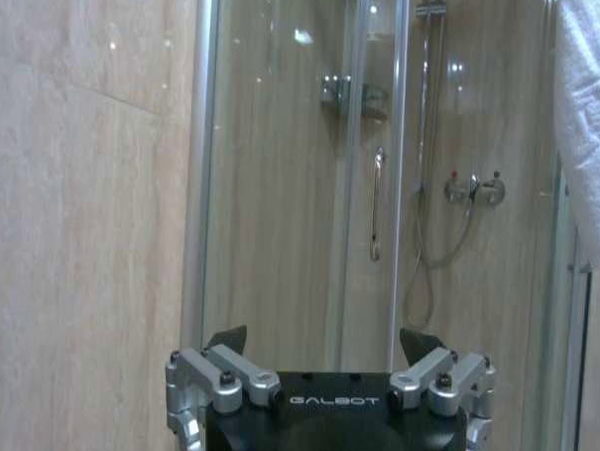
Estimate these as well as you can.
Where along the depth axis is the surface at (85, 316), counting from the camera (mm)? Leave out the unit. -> 573
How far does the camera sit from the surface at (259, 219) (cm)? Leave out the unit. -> 70
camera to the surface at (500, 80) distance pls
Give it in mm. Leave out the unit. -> 1239
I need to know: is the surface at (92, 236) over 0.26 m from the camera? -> yes
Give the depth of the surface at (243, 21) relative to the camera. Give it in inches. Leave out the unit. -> 29
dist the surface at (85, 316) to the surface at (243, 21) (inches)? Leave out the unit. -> 22
